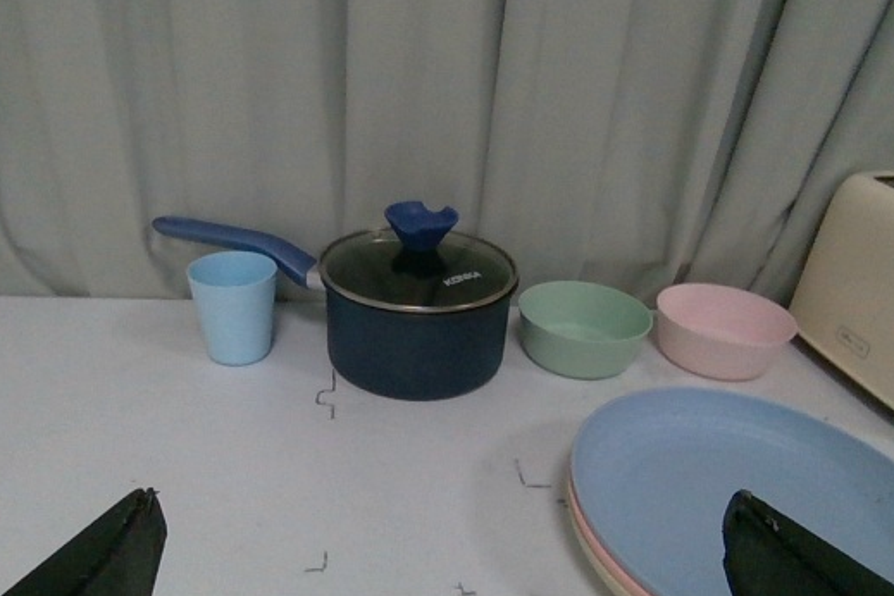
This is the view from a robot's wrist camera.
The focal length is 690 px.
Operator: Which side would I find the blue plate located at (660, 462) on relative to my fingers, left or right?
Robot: right
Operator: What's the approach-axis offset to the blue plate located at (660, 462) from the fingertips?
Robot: 0.304 metres
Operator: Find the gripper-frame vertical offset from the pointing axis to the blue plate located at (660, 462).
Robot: down 0.242 metres
